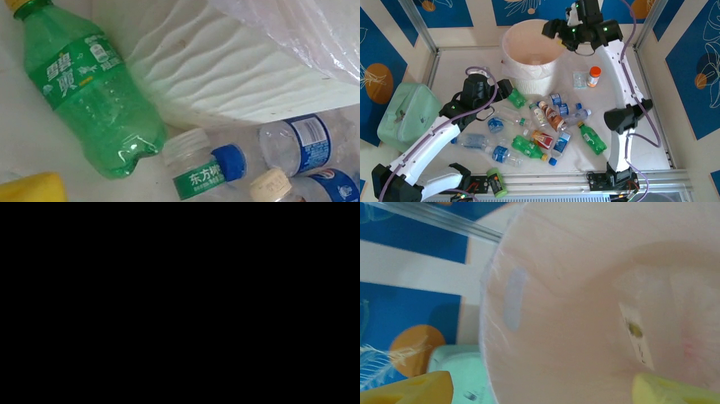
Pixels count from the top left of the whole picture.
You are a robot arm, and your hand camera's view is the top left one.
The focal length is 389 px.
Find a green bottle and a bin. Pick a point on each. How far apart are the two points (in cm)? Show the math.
Green bottle: pixel (86, 98), depth ≈ 26.5 cm
Bin: pixel (209, 70), depth ≈ 23.7 cm
Gap in the image plane ≈ 8.7 cm
Depth gap = 26.5 − 23.7 = 2.8 cm
Straight-line distance = √(gap in the image plane² + depth gap²) = √(8.7² + 2.8²) = 9.1 cm
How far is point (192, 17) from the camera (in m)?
0.21
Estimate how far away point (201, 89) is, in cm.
26.1
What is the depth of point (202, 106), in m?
0.28
